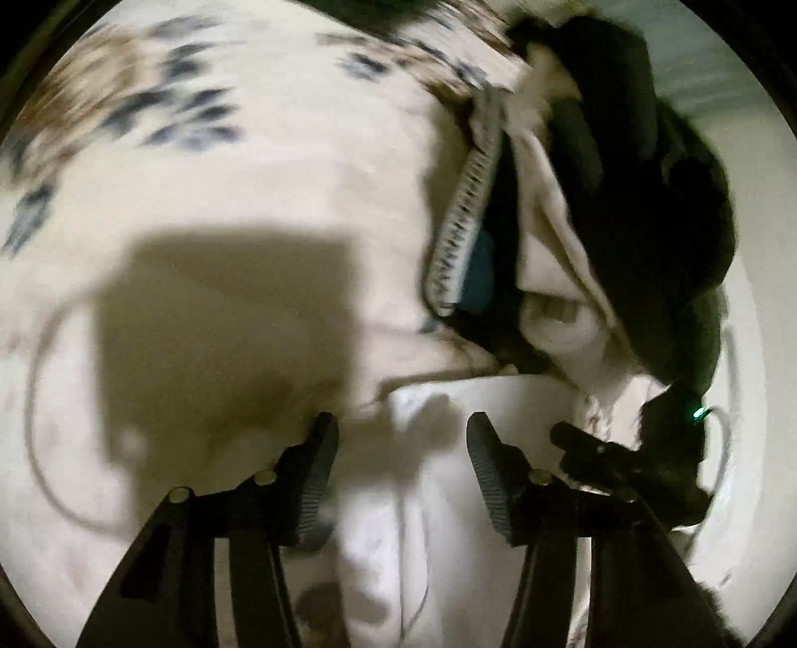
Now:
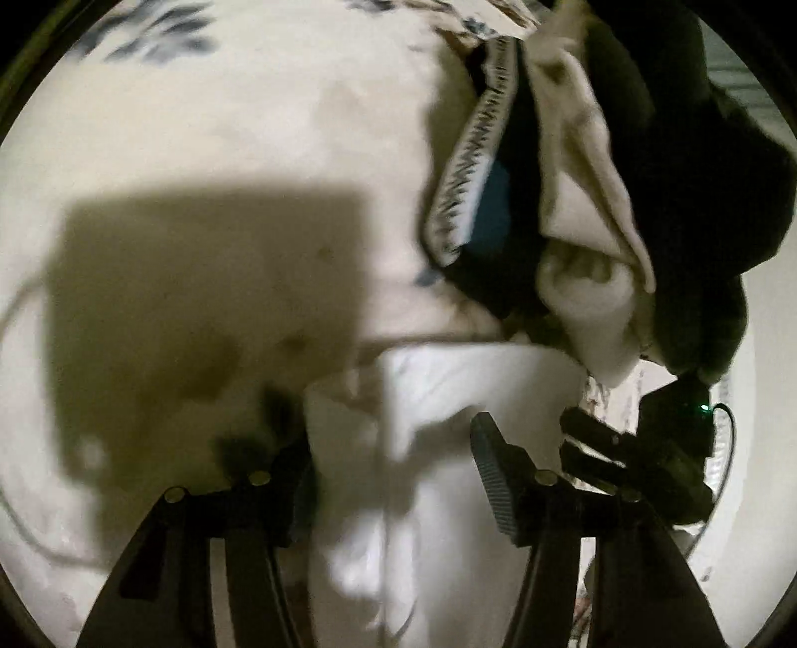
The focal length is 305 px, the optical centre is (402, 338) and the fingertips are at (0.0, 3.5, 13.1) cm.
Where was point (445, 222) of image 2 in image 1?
[440, 284]
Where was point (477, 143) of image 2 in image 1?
[465, 209]
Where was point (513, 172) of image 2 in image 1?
[495, 234]
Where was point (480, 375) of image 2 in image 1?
[476, 402]
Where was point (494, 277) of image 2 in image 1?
[485, 320]
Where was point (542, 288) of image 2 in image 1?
[523, 328]
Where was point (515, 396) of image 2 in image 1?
[508, 417]
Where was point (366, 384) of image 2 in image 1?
[380, 416]
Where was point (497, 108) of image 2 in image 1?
[483, 173]
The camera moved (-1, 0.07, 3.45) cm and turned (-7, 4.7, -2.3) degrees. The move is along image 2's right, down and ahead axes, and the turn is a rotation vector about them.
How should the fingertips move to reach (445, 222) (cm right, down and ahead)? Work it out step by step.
In image 1: (440, 284)
Lens distortion: small
Without the rotation = (440, 284) rotated by (7, -4.7, 2.3) degrees = (418, 246)
Disparity in x = 418 - 445 = -27 px
Pixels from centre = 418 - 402 = 16 px
Depth = (focal length × move right - pixels from centre × move ahead) / disparity = (305 × (-1) - 16 × 3.45) / (-27) = (-305 - 55.2) / (-27) = -360.2 / (-27) = 13.3 cm
Right of the camera ≈ 2.0 cm
Down from the camera ≈ -5.3 cm
From the fingertips = (right, down, depth) - fingertips = (2.0, -5.3, 13.3) - (0.0, 3.5, 13.1) = (2.0, -8.8, 0.2) cm
Between the fingers? no
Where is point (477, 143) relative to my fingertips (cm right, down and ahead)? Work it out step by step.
In image 1: (465, 209)
Lens distortion: too large to triangulate
Estimated depth ≈ 13.4 cm
Right of the camera ≈ 4.0 cm
Down from the camera ≈ -10.3 cm
From the fingertips = (right, down, depth) - fingertips = (4.0, -10.3, 13.4) - (0.0, 3.5, 13.1) = (4.0, -13.8, 0.3) cm
Between the fingers? no
